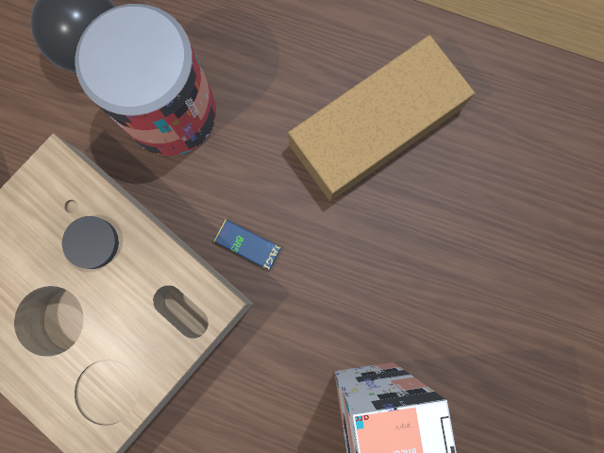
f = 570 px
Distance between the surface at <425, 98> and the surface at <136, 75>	0.21 meters
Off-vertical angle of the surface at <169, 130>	0 deg
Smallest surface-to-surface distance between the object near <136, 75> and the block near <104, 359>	0.03 meters
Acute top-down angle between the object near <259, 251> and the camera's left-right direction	27 deg
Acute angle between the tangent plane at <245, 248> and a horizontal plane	0 deg
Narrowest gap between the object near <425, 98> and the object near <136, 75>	0.06 meters
